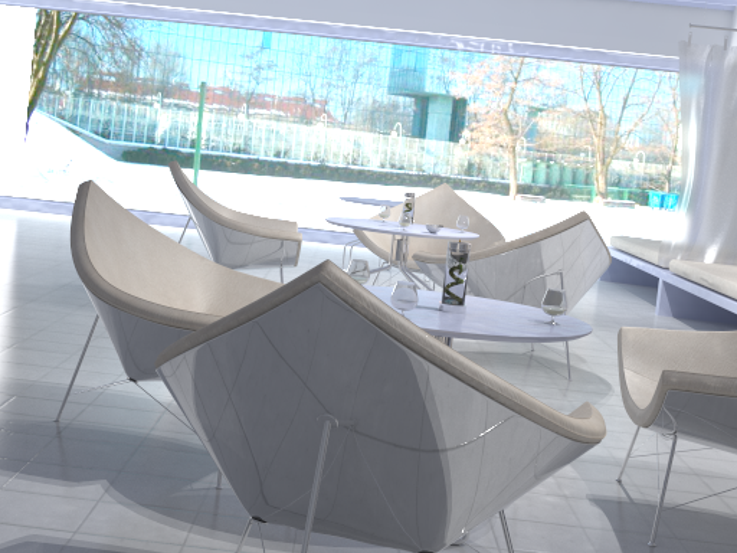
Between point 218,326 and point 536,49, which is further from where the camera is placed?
point 536,49

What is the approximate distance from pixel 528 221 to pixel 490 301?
9.73 metres

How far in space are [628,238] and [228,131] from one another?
4616 millimetres

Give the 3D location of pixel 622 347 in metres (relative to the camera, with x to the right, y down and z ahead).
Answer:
(0.78, 0.22, 4.02)

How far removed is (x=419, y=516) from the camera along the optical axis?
2357 millimetres

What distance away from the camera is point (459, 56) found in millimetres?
13210

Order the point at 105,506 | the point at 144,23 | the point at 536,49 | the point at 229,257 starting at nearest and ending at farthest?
the point at 105,506, the point at 229,257, the point at 536,49, the point at 144,23

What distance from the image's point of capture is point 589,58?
11595 mm

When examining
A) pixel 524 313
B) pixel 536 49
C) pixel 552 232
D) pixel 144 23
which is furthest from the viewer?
pixel 144 23

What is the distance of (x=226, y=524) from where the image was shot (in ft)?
10.3

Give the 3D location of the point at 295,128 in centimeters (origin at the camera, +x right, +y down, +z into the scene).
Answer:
(-76, -155, 1328)

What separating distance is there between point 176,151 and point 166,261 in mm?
9447

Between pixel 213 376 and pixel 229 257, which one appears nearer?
pixel 213 376

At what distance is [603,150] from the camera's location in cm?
1332

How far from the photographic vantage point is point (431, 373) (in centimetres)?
216

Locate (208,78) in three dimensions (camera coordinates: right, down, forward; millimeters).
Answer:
(-1682, -2075, 13225)

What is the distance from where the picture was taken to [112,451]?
3.67 metres

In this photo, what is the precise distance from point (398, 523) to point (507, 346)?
14.1 feet

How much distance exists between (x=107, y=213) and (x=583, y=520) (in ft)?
5.43

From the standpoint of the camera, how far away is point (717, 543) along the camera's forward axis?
11.5 ft

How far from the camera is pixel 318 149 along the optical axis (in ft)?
43.7

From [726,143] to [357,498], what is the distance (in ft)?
22.9

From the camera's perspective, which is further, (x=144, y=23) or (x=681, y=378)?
(x=144, y=23)
